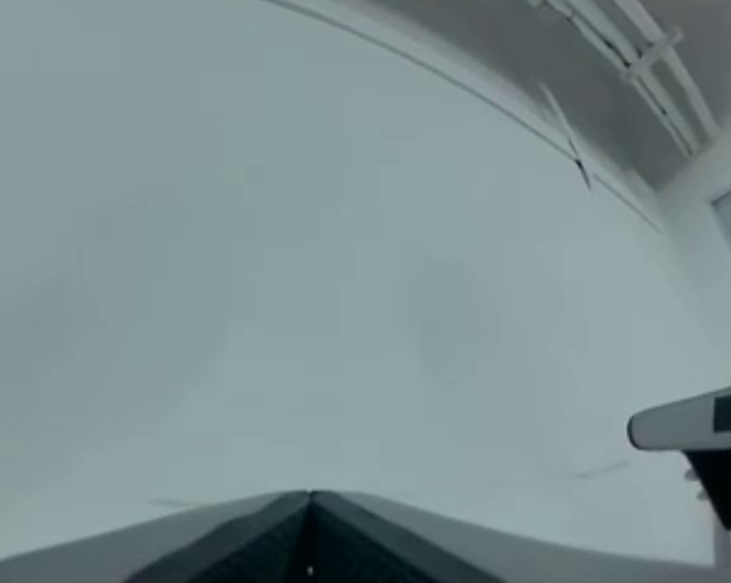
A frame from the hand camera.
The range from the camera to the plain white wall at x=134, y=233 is 323 millimetres.
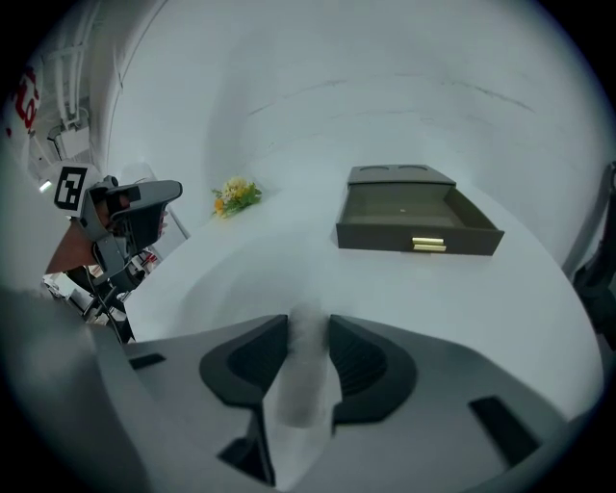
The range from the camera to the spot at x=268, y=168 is 442 millimetres.
